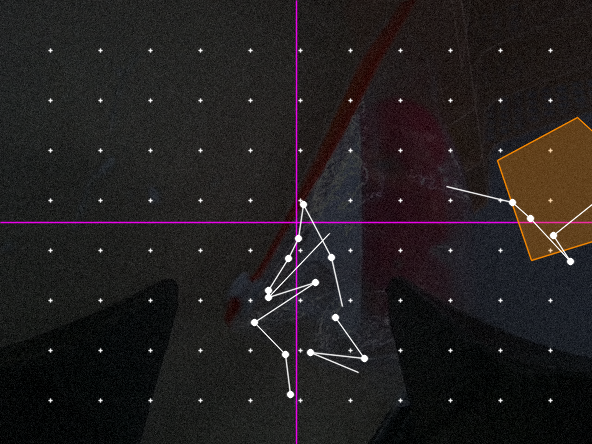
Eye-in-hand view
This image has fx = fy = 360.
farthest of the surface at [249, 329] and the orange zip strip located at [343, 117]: the orange zip strip located at [343, 117]
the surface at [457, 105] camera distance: 16.0 inches
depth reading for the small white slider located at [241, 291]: 5.3 inches
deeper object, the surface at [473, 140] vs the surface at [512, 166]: the surface at [512, 166]
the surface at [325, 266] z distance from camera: 7.2 inches
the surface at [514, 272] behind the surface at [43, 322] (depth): 21.6 inches
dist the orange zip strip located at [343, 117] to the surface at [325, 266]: 3.2 inches
